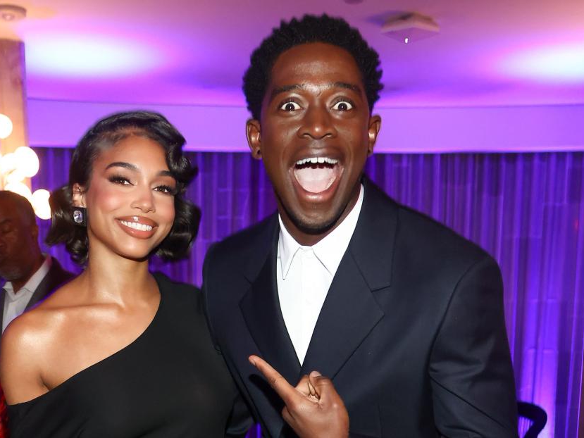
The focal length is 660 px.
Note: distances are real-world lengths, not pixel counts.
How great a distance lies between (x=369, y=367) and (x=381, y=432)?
0.14 meters

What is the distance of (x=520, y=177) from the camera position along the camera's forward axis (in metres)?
7.46

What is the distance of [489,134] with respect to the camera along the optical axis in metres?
7.27

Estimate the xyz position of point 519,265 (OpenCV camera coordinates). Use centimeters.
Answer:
(251, 52, 744)

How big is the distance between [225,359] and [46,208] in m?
2.93

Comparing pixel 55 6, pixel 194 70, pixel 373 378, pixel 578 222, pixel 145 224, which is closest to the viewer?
pixel 373 378

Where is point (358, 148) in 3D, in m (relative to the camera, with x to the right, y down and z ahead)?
(0.14, -0.15, 1.44)

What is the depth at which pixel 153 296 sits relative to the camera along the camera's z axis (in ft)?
5.97

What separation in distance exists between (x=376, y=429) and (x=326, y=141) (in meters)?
0.62

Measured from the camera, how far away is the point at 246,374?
1.59 m

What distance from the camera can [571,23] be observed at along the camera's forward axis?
4324mm

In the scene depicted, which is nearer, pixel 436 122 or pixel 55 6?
pixel 55 6

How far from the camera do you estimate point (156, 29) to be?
4.39 metres

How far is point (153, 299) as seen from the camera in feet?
5.95

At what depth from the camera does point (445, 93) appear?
21.7 feet

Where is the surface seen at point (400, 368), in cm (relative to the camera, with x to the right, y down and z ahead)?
(23, 31, 140)

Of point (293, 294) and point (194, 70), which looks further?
point (194, 70)

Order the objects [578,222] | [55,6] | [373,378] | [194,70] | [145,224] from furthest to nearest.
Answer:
1. [578,222]
2. [194,70]
3. [55,6]
4. [145,224]
5. [373,378]

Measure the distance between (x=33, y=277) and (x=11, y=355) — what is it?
4.51 feet

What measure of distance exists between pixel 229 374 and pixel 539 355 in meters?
6.39

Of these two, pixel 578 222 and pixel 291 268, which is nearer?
pixel 291 268

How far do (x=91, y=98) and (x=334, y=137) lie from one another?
19.6 ft

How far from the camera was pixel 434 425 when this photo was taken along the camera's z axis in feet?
4.77
